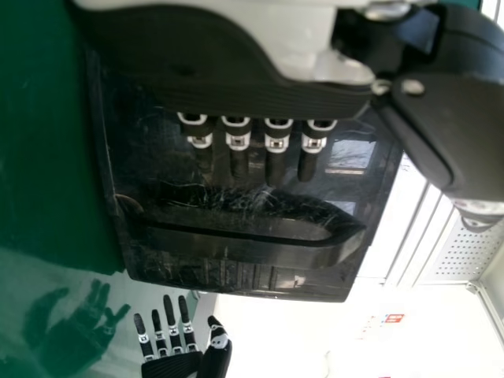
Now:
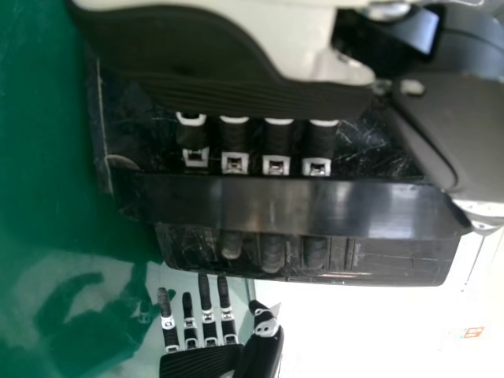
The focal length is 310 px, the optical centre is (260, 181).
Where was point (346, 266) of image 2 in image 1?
[270, 288]
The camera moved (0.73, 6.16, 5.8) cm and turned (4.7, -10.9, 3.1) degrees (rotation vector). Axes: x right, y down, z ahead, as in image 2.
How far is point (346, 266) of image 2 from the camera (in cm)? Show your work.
In image 1: (270, 288)
Lens distortion: small
Without the rotation = (270, 288) rotated by (-4.7, 10.9, -3.1) degrees = (338, 318)
Parallax in y = 318 - 266 = 52 px
Pixels from centre = 318 - 181 = 137 px
Depth = (focal length · move down - pixels from centre · move ahead) / parallax = (310 · 6.16 - 137 · 5.8) / 52 = (1909.6 - 794.6) / 52 = 1115 / 52 = 21.4 cm
